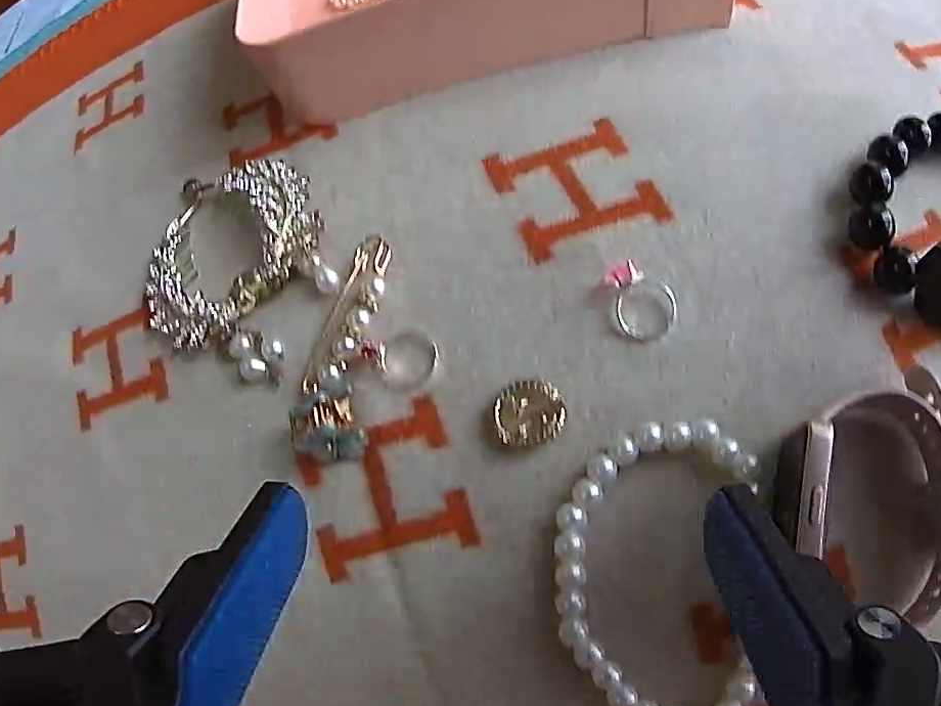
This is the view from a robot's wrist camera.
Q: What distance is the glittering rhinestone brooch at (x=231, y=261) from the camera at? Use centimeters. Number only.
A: 20.5
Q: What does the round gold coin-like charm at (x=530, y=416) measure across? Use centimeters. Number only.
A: 2.3
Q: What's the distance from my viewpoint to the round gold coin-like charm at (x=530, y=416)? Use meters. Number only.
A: 0.166
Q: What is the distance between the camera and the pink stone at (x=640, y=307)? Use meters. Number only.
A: 0.175
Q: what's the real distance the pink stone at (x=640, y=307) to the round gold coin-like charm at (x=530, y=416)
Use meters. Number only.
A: 0.044
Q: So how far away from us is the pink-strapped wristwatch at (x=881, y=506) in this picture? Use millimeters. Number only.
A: 143
